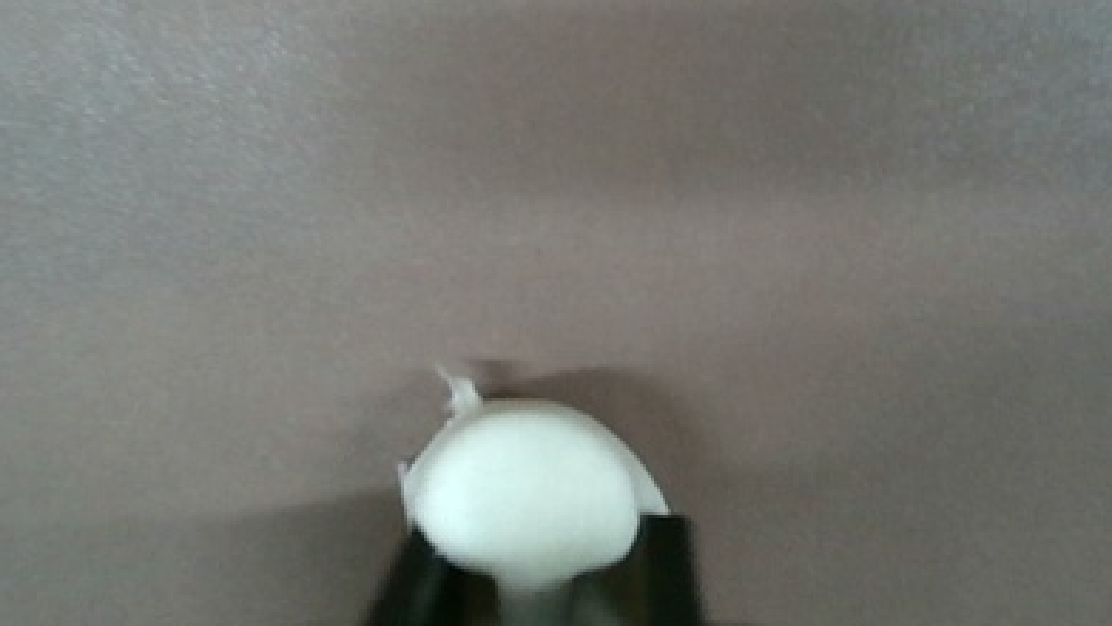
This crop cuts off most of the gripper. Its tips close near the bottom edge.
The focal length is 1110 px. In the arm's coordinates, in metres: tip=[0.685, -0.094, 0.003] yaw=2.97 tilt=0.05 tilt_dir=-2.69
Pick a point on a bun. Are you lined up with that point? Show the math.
Bun: at (521, 490)
Where the gripper would land: (545, 619)
Offset right in the picture ≈ -0.002 m
Offset up in the picture ≈ 0.025 m
Picture right, in the arm's axes = (cos(yaw), sin(yaw)) = (cos(2.97), sin(2.97)) = (-0.985, 0.171)
Picture up, in the arm's axes = (-sin(yaw), cos(yaw)) = (-0.171, -0.985)
Move = offset right × picture right + offset up × picture up = -0.002 × (-0.985, 0.171) + 0.025 × (-0.171, -0.985) = (-0.002, -0.025) m
Goal = tip + move = (0.685, -0.094) + (-0.002, -0.025) = (0.683, -0.119) m
Length of the move = √((-0.002)² + (-0.025)²) = 0.025 m
Lined up (within 0.02 m)? 0.025 ≥ 0.02, so no
